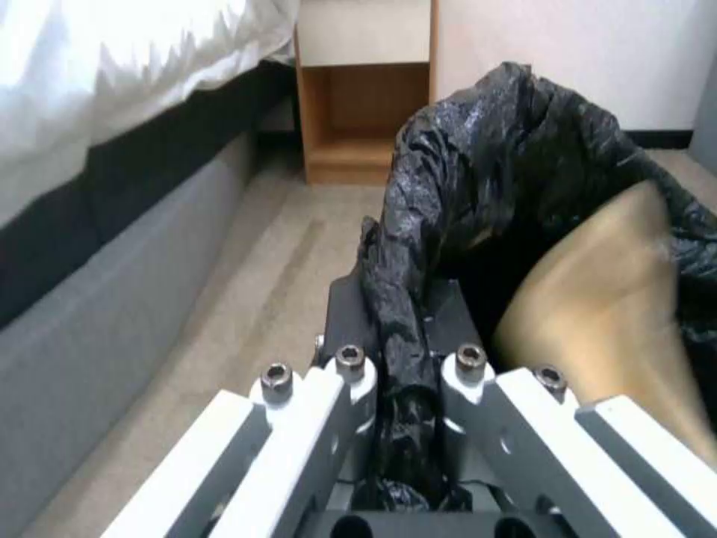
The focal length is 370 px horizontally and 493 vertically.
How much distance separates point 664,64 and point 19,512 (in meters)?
1.657

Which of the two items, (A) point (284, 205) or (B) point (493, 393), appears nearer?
(B) point (493, 393)

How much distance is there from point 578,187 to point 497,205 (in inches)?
1.97

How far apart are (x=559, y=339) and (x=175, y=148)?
2.267 feet

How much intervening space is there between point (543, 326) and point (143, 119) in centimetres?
58.7

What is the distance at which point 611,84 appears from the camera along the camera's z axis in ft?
3.831

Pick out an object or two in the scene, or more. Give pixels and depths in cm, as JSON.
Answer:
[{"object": "paper bag", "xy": [620, 314], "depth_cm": 17.0}]

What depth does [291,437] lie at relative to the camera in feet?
0.241

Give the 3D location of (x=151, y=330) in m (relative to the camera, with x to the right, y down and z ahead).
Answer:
(-0.350, 0.074, 0.609)

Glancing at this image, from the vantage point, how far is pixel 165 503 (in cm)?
6.4

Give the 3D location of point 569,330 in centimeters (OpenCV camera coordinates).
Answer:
(9.7, 2.1, 17.0)

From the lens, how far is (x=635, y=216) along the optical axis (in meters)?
0.176

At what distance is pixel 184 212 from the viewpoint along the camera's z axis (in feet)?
2.283

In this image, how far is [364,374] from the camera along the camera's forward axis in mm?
98

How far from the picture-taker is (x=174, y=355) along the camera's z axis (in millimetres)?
655

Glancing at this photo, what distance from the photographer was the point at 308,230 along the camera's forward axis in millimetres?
959

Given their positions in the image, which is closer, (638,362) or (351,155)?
(638,362)

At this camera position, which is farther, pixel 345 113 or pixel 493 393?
pixel 345 113
